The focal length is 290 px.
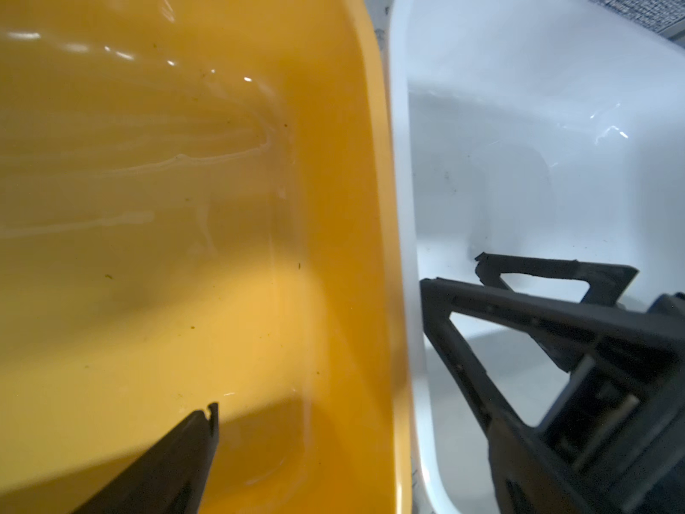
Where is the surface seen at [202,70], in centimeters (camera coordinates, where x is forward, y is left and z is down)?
(13.8, 6.7, -8.3)

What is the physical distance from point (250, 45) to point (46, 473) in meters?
0.191

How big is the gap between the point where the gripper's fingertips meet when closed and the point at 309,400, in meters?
0.071

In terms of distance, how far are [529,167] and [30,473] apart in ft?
1.116

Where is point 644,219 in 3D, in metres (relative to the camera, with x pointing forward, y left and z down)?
(0.280, -0.298, -0.035)

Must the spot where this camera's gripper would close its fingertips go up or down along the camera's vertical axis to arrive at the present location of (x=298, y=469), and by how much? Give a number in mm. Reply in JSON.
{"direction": "down", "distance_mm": 55}

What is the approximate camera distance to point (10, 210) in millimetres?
113

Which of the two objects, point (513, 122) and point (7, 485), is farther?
point (513, 122)

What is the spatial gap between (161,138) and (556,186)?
11.60 inches

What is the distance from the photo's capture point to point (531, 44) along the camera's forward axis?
0.179 metres

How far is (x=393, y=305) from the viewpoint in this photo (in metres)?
0.095

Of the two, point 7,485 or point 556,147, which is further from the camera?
point 556,147

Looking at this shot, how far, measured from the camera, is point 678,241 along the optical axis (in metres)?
0.261

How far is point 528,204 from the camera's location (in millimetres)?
238

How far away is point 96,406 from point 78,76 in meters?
0.131

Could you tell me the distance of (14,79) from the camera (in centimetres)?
11.3

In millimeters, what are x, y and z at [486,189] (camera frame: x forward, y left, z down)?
(218, -110, -48)

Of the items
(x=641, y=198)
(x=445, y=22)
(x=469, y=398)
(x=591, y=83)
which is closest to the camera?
(x=469, y=398)

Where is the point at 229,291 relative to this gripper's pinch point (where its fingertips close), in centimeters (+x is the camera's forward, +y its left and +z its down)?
(5.1, 5.8, -3.5)

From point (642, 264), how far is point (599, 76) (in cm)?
18.4

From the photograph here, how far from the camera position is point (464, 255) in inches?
8.28

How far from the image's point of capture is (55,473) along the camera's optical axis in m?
0.118

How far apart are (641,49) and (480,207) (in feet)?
0.459

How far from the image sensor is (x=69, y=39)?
0.118 meters

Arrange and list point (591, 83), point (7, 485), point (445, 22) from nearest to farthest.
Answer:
point (7, 485) → point (445, 22) → point (591, 83)

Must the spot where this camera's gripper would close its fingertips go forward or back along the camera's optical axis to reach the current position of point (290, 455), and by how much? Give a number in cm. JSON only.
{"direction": "forward", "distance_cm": 6.0}

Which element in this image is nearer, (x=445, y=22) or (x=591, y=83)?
(x=445, y=22)
